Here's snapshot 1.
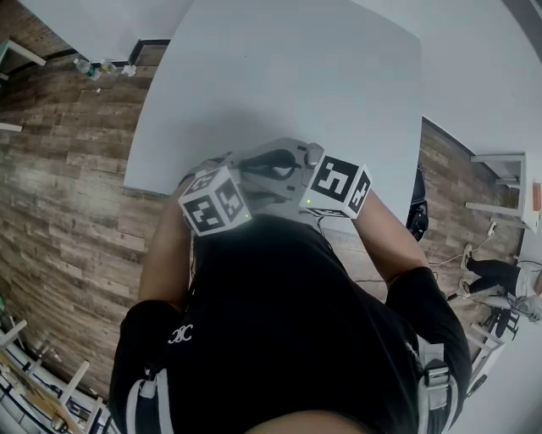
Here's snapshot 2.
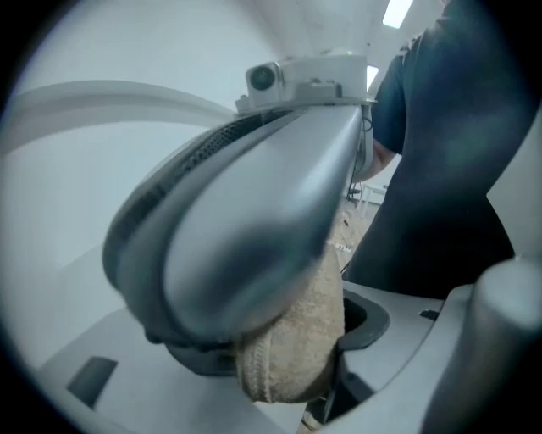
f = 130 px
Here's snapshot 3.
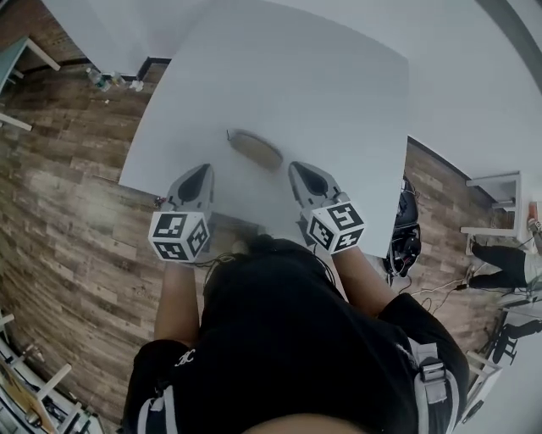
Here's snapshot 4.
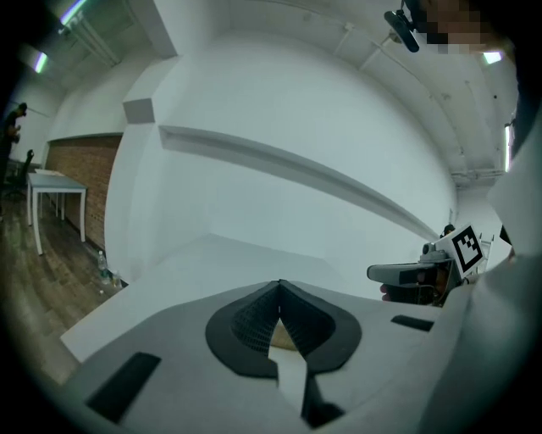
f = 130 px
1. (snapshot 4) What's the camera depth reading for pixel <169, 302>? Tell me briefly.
Looks like 0.8 feet.
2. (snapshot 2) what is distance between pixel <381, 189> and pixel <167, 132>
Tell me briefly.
~12.3 feet
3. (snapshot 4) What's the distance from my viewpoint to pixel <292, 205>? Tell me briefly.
3.3 feet.
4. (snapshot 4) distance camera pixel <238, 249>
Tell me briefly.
About 2.7 feet.
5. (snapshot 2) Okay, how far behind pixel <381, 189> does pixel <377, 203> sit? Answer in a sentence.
That's about 2.0 feet.
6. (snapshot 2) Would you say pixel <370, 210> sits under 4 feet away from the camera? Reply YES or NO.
NO
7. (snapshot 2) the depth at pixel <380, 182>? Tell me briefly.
About 9.2 feet from the camera.
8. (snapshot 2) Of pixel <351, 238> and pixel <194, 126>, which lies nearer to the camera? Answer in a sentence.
Pixel <194, 126> is nearer.
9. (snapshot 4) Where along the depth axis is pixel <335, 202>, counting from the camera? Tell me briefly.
Maybe 3.5 feet.
